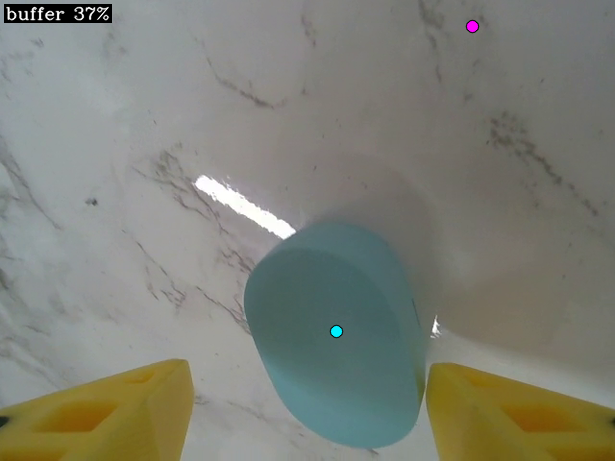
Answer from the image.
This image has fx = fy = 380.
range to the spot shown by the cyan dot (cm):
8
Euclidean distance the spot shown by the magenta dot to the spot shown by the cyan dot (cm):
7
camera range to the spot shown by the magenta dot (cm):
8
